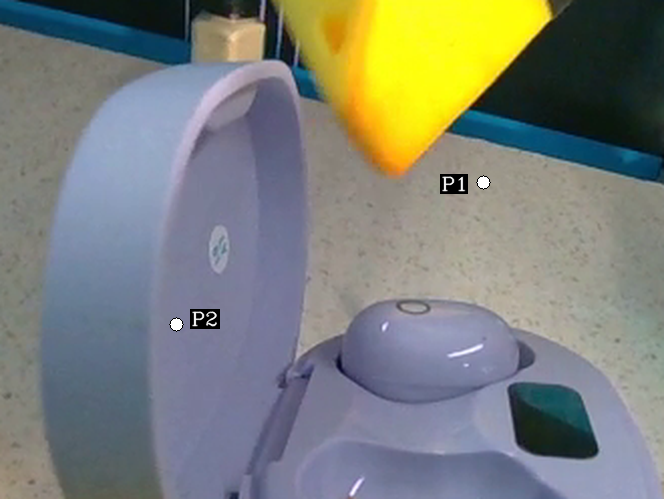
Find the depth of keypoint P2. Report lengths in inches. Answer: 2.9 in
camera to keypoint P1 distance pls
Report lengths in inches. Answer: 24.2 in
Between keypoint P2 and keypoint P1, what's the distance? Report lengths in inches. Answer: 22.1 in
